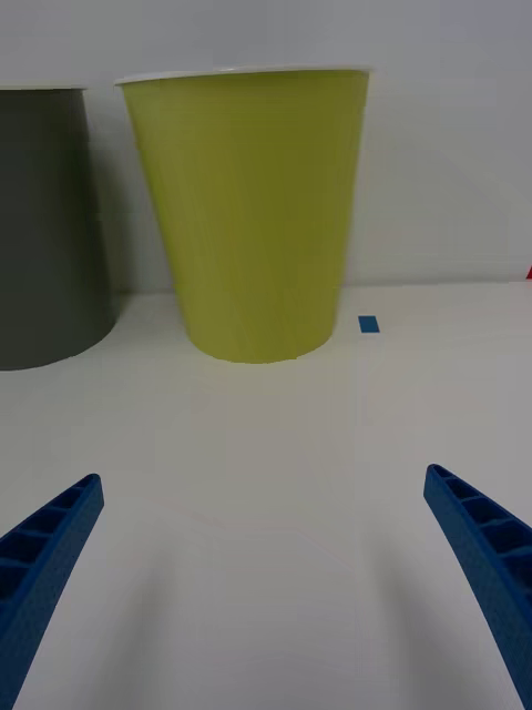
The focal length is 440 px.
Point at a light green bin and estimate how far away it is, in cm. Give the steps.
Location: (253, 210)
Edge pixels: (243, 70), (248, 363)
Apparent size = √((248 - 243)² + (363 - 70)²) = 293 px
Actual size ≈ 22.8 cm
Distance from the camera = focal length · actual size / apparent size = 440 · 22.8 / 293 = 34.2 cm
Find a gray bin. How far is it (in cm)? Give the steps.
Location: (44, 222)
Edge pixels: (59, 89), (59, 359)
Apparent size = 359 - 89 = 270 px
Actual size ≈ 23.2 cm
Distance from the camera = focal length · actual size / apparent size = 440 · 23.2 / 270 = 37.8 cm
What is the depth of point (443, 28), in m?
0.405
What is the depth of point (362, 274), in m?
0.543
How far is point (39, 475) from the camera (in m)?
0.295
